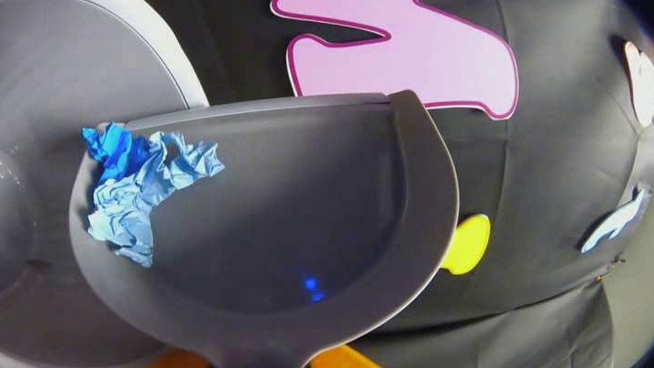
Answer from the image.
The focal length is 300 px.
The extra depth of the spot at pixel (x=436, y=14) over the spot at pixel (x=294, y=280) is 17.7 centimetres.
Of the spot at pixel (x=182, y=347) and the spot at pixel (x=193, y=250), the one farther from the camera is the spot at pixel (x=193, y=250).
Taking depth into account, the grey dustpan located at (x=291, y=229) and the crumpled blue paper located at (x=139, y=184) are 8.5 centimetres apart.
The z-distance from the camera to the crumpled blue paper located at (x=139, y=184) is 13.1 centimetres.
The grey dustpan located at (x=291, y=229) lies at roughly 14.4 centimetres from the camera.
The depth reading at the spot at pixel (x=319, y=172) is 15.3 centimetres.
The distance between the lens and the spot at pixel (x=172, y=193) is 14.0 centimetres.
